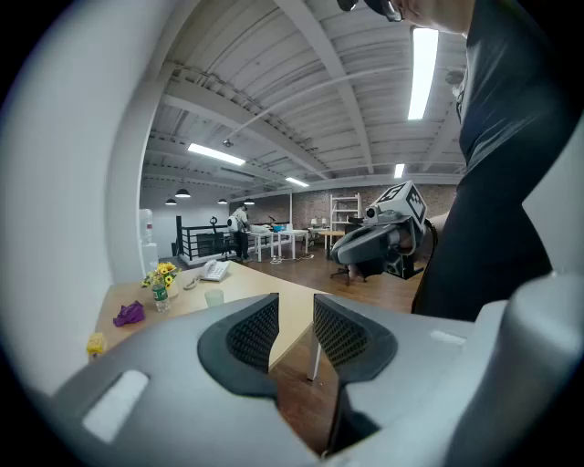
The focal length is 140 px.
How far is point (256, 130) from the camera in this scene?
82.00 inches

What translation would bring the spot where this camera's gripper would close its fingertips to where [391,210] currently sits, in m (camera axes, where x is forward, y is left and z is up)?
(0.090, -0.156, 0.088)

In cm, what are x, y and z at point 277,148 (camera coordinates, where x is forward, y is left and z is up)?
(270.4, 33.7, 179.0)

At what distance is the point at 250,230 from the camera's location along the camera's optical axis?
3.839m

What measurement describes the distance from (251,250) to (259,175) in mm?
2628

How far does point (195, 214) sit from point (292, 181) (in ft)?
14.173

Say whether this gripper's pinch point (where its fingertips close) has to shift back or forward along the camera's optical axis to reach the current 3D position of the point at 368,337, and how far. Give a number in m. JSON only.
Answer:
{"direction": "back", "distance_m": 0.059}

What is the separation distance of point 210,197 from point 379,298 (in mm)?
6810

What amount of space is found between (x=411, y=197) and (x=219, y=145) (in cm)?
398.7

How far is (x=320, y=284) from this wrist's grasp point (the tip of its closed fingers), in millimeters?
2560

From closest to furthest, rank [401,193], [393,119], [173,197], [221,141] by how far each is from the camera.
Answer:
[401,193], [393,119], [221,141], [173,197]

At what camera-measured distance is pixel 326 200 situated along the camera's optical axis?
5.340 metres

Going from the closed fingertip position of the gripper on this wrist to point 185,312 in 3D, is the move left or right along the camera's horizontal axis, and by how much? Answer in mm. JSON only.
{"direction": "left", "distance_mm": 488}

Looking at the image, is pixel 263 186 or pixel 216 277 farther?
pixel 263 186

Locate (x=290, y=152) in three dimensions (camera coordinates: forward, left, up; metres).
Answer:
(2.933, 0.066, 1.810)

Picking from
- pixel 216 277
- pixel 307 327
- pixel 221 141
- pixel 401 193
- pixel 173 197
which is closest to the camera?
pixel 401 193

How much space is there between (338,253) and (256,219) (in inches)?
250.43

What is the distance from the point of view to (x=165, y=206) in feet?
14.152

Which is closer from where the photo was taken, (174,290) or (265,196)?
(174,290)

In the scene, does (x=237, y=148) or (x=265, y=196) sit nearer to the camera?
(x=237, y=148)

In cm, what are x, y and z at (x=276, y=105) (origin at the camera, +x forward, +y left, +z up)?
(146.6, 23.5, 169.5)

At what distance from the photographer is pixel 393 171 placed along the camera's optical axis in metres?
3.907

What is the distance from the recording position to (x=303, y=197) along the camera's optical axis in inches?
224.92

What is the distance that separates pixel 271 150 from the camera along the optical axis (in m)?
3.362

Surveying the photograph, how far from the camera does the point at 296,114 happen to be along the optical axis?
2.036 metres

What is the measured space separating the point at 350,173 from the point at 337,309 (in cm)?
559.8

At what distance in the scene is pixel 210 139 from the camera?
8.362 feet
